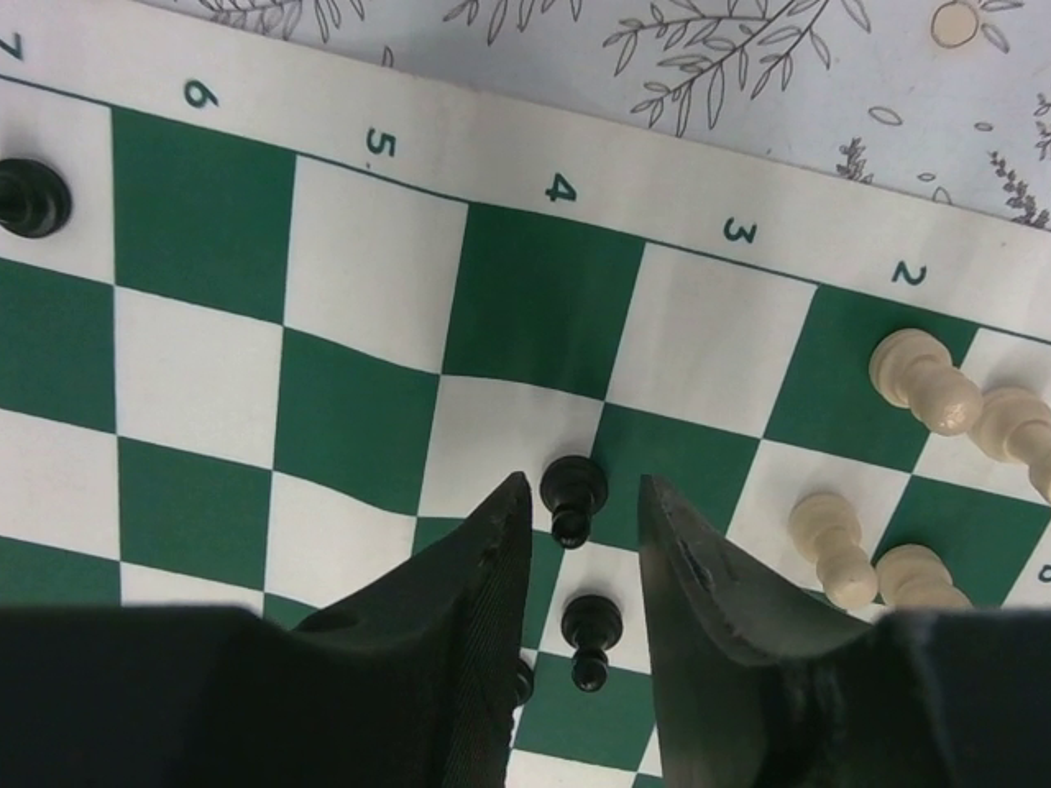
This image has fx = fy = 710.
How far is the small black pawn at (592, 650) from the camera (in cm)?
17.8
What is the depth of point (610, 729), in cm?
19.8
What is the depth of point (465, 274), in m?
0.149
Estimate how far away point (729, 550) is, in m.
0.100
